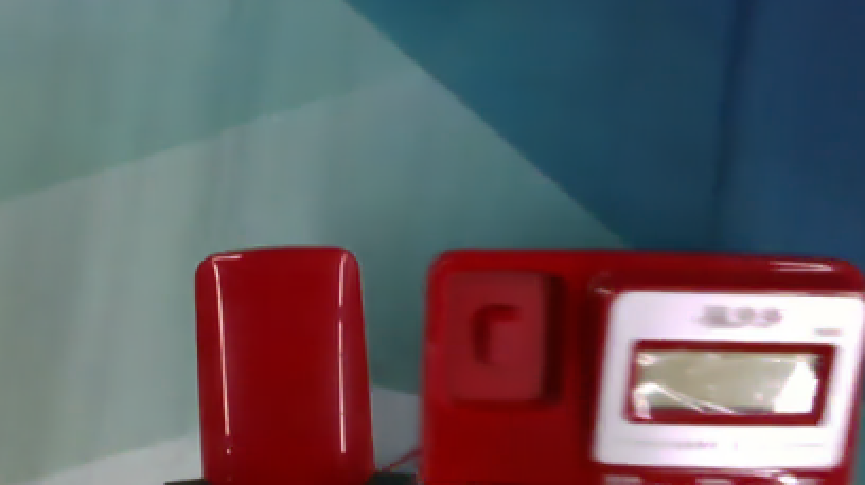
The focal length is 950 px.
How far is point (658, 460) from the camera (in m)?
0.360
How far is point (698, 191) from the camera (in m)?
0.415
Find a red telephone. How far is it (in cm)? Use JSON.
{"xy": [643, 384], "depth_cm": 35.5}
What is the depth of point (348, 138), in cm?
41.2
